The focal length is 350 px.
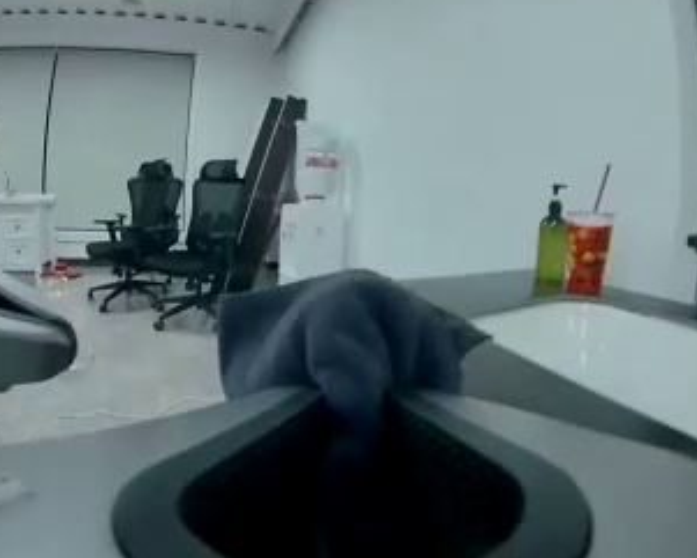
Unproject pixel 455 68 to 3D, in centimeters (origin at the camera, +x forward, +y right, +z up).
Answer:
(97.3, 35.2, 68.3)

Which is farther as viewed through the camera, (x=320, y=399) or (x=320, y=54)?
(x=320, y=54)

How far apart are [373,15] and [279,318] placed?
1874 mm

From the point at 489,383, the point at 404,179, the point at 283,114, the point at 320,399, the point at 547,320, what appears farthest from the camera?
the point at 283,114

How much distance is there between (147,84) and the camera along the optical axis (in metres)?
3.183

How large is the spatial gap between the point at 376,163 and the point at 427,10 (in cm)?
69.4

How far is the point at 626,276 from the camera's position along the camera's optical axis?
1.904 feet

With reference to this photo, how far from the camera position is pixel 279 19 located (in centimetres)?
304.2

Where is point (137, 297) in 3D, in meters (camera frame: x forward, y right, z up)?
(2.626, -1.708, -0.194)

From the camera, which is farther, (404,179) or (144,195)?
(144,195)

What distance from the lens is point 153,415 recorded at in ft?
4.180

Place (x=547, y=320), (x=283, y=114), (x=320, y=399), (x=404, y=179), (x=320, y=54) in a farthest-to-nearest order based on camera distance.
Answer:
(x=283, y=114), (x=320, y=54), (x=404, y=179), (x=547, y=320), (x=320, y=399)

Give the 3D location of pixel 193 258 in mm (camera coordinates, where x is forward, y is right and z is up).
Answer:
(2131, -992, 113)

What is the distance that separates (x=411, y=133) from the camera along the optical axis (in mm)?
1248

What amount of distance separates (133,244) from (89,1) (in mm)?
2817

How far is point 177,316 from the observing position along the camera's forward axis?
2.337m

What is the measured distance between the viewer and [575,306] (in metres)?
0.465

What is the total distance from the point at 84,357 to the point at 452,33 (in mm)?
2237

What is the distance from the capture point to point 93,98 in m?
3.035

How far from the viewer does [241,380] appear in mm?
126

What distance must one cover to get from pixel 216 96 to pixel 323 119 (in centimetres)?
203.4

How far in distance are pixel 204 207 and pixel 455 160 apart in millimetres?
1981

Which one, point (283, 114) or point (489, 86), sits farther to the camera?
point (283, 114)
